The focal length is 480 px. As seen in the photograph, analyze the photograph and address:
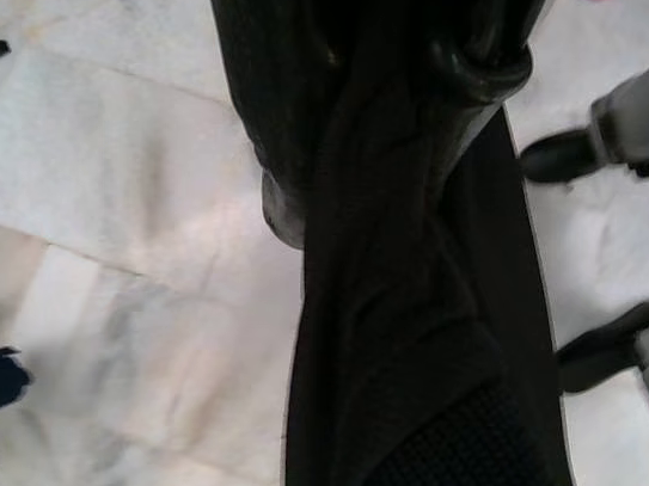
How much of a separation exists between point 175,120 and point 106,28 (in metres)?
0.198

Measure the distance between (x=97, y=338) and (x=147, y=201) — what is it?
250 millimetres

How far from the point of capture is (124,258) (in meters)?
0.797

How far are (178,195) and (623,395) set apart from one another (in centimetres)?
73.2

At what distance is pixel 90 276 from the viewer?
2.646 ft

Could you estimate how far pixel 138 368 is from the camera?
2.598 ft

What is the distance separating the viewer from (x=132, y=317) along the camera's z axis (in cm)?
79.4

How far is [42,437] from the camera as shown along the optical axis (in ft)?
2.719

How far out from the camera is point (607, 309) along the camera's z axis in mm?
658

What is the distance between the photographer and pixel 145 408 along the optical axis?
0.790m

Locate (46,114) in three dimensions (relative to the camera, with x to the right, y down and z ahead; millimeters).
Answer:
(-476, -221, 823)

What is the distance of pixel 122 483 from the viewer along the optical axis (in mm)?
801

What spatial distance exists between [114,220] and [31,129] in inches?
8.67

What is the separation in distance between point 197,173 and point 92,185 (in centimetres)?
18.7

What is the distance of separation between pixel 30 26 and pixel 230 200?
0.465 metres

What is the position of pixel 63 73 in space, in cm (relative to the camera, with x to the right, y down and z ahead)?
(-44.2, -28.8, 81.8)

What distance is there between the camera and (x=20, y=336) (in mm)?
833

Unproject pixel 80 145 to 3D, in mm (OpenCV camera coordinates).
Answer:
(-412, -165, 812)
